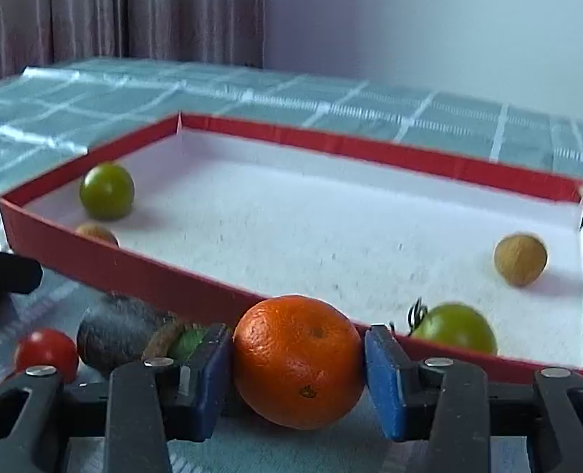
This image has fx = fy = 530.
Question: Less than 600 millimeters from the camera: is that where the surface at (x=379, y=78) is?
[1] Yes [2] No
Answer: 2

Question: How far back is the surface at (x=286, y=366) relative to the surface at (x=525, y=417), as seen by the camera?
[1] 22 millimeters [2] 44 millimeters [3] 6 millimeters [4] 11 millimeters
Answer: 2

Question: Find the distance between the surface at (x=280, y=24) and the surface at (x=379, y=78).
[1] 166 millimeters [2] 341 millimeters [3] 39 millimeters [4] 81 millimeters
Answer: 2

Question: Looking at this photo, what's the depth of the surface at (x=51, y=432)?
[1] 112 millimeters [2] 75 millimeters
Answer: 2

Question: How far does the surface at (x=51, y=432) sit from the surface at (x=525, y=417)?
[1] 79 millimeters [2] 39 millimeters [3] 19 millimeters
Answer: 1

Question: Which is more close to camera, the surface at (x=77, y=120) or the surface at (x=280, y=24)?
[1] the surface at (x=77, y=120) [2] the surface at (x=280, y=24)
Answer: 1

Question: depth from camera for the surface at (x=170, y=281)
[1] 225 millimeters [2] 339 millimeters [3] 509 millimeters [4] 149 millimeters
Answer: 1

